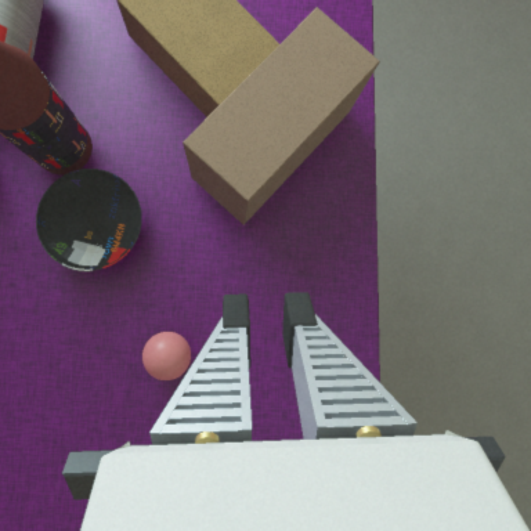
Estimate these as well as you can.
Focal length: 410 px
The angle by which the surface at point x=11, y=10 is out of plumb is 38 degrees.
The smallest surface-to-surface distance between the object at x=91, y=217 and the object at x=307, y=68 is 0.051 m.
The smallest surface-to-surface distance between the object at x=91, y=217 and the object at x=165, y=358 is 0.070 m.
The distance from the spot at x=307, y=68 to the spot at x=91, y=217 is 0.221 m.
